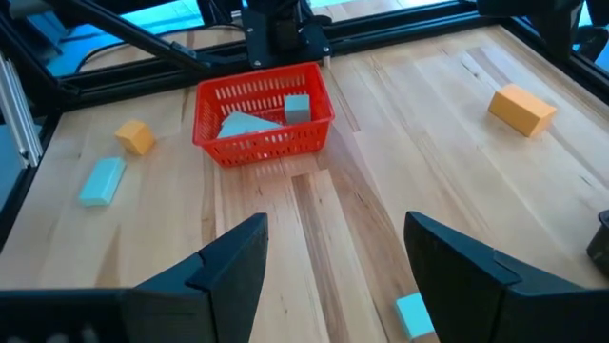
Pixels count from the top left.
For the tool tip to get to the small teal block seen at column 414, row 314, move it 72 millimeters right, 137 millimeters down and 94 millimeters forward.
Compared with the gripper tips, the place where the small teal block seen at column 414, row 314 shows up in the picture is lower.
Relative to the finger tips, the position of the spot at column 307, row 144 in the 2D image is higher.
